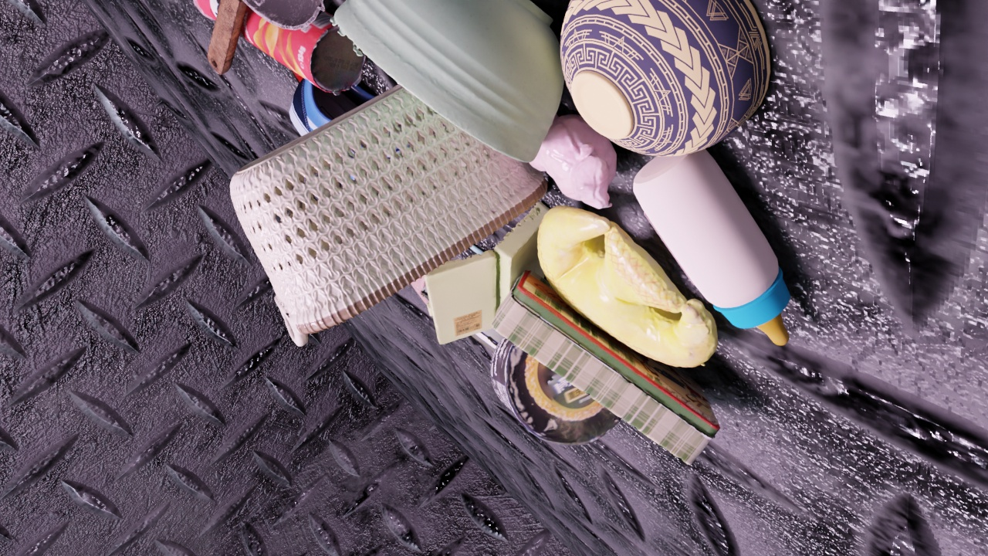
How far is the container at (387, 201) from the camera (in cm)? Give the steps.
Opposite edges: (283, 318), (542, 174)
Physical size ≈ 24.5 cm
Size in the image = √((542 - 283)² + (318 - 174)²) = 296 px
Focal length ≈ 710 px
Distance = focal length × physical size / size in the image = 710 × 24.5 / 296 = 58.8 cm
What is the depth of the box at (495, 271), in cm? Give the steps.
Opposite edges: (425, 288), (548, 209)
Physical size ≈ 14.6 cm
Size in the image = √((548 - 425)² + (288 - 209)²) = 146 px
Distance = focal length × physical size / size in the image = 710 × 14.6 / 146 = 71.0 cm
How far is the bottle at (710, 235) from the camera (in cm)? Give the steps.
Opposite edges: (656, 156), (782, 346)
Physical size ≈ 13.9 cm
Size in the image = √((782 - 656)² + (346 - 156)²) = 228 px
Distance = focal length × physical size / size in the image = 710 × 13.9 / 228 = 43.3 cm
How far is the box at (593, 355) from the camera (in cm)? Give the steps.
Opposite edges: (507, 296), (711, 438)
Physical size ≈ 21.8 cm
Size in the image = √((711 - 507)² + (438 - 296)²) = 249 px
Distance = focal length × physical size / size in the image = 710 × 21.8 / 249 = 62.2 cm
